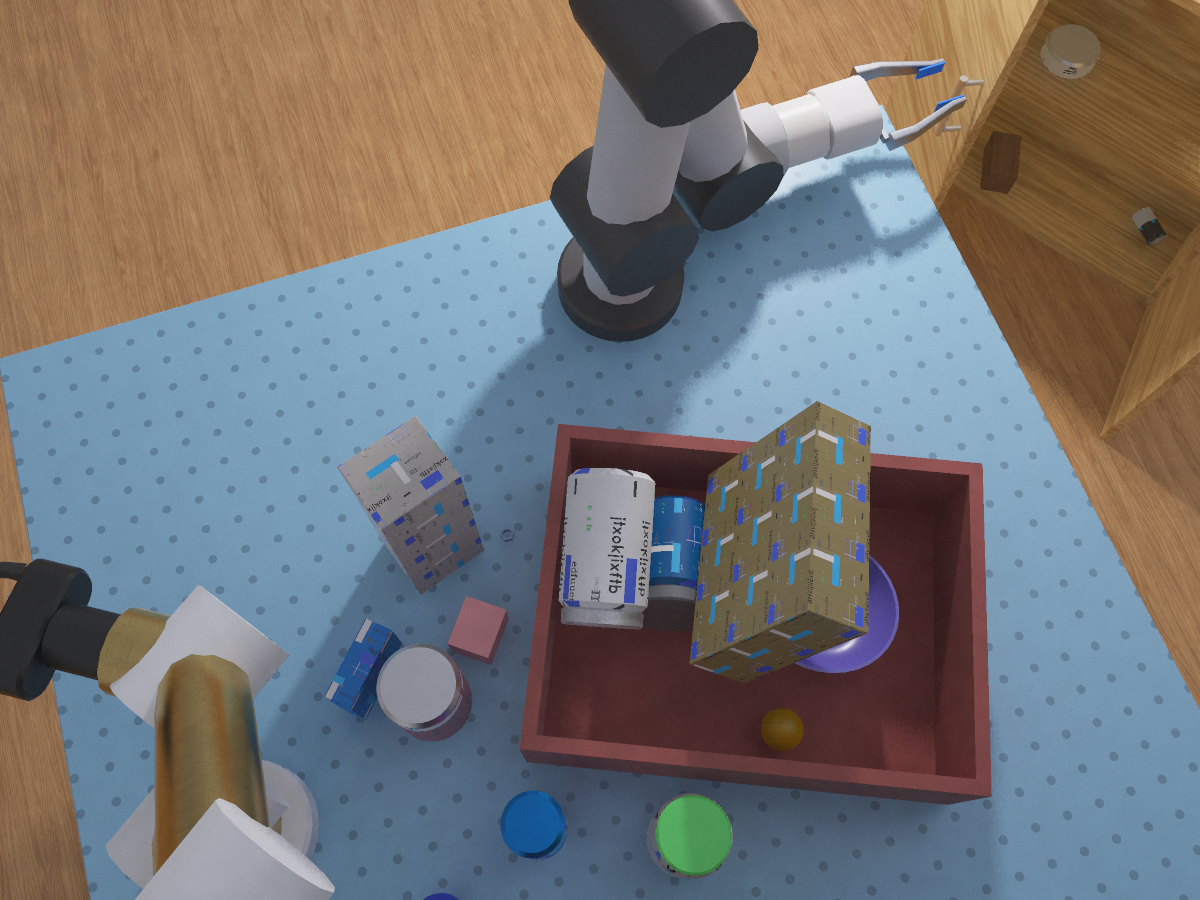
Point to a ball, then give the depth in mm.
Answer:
(782, 729), 1031 mm

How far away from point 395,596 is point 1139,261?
152.6cm

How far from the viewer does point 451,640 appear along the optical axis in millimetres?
1061

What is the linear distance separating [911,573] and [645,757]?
1.170 ft

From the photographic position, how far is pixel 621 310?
1.193 m

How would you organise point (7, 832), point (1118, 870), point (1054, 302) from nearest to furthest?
point (1118, 870)
point (7, 832)
point (1054, 302)

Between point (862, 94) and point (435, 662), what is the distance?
0.746 m

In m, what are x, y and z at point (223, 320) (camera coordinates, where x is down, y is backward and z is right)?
(-0.142, -1.222, -0.413)

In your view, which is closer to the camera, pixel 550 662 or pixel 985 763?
pixel 985 763

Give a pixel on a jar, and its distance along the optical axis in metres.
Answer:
(606,548), 0.959 metres

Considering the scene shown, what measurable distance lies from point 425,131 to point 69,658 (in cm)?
141.1

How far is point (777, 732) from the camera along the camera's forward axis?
1032 mm

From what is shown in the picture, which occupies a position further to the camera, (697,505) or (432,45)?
(432,45)

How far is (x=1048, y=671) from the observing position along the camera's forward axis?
3.594ft

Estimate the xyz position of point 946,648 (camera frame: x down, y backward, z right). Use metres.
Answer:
(0.189, -1.059, 0.329)

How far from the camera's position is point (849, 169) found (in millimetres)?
1301

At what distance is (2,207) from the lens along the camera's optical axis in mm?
2014

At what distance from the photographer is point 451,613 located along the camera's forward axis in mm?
1110

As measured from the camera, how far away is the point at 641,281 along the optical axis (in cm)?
111.8
